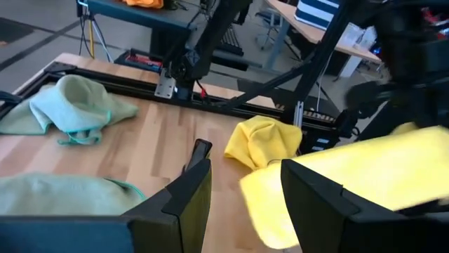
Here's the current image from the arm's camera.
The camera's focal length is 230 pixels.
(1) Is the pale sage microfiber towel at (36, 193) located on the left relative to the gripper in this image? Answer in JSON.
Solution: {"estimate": true}
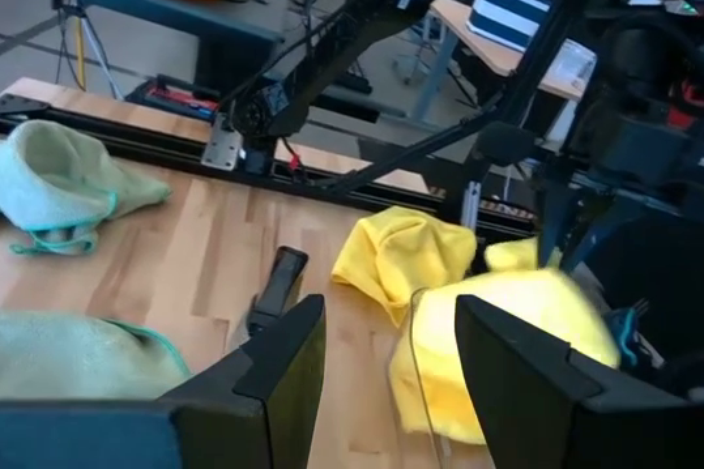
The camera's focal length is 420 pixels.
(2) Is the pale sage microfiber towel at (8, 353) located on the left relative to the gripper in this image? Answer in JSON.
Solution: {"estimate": true}
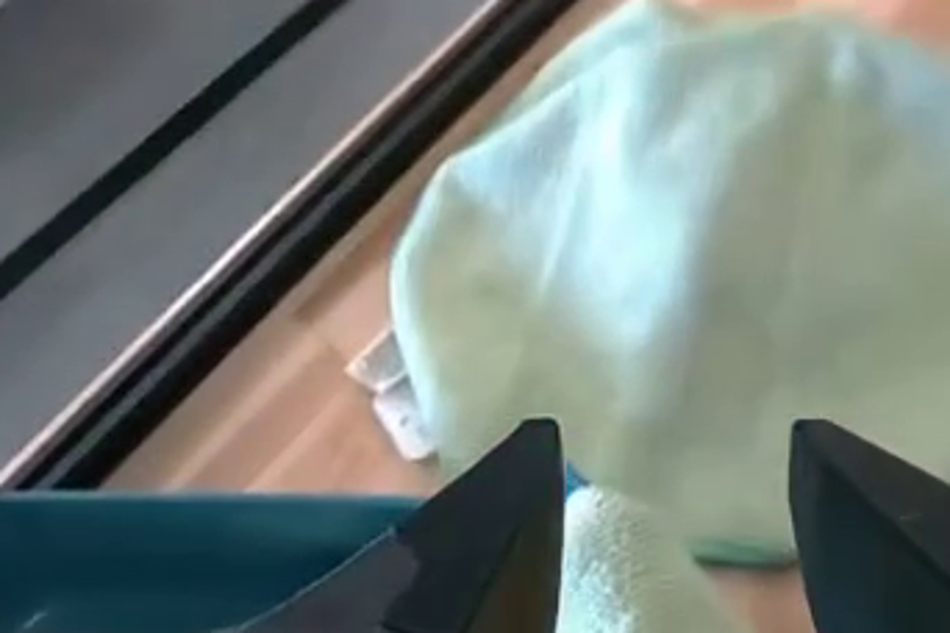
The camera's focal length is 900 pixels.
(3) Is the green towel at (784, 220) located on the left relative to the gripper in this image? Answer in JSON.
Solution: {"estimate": false}
